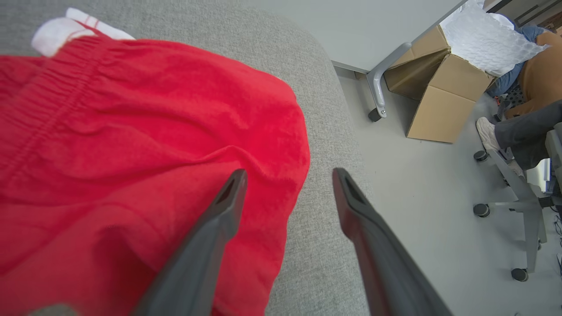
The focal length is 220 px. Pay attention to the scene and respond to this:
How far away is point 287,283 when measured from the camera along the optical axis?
0.135 meters

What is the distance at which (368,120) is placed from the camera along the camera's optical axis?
27.05 inches

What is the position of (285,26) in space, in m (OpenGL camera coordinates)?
(0.004, 0.132, -0.218)

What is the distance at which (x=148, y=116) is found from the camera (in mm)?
121

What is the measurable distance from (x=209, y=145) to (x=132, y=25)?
0.340 ft

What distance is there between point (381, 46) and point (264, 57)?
20.45 inches

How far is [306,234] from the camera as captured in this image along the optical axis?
152mm

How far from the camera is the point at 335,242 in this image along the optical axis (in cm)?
16.0

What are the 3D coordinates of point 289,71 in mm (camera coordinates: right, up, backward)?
(8, 78, -198)

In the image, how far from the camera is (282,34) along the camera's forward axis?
0.691ft

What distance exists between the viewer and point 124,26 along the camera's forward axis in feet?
0.463

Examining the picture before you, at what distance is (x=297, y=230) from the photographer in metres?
0.149

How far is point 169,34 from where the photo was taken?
0.154 m

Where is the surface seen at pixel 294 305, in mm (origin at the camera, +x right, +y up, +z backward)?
(8, -93, -133)
